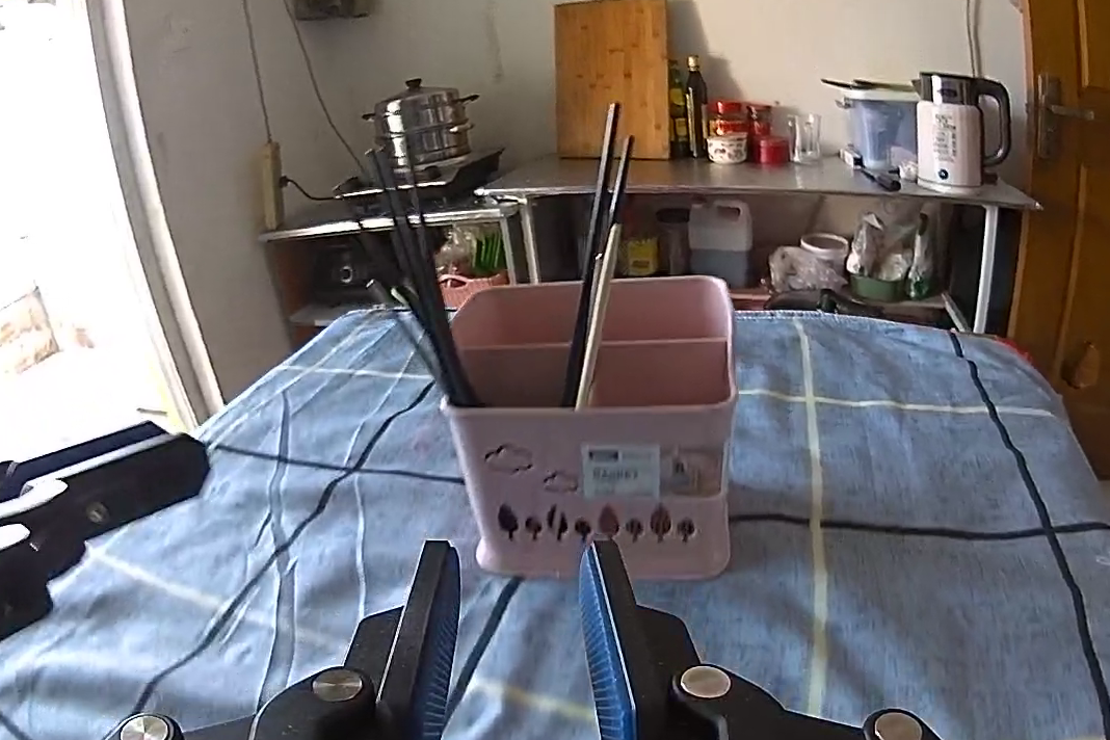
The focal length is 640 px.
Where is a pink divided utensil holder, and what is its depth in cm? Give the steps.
Location: (631, 471)
Endpoints: (451, 427), (731, 427)
Span in pixels = 731 − 451 = 280 px
True span ≈ 13.8 cm
Distance = focal length × true span ÷ span in pixels = 640 × 13.8 ÷ 280 = 31.5 cm
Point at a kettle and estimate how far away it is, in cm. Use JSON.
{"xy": [948, 100], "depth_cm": 90.4}
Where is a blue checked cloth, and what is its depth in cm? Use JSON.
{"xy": [925, 550], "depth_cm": 30.8}
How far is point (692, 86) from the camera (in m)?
1.427
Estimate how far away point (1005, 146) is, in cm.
87.8
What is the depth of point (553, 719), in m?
0.269
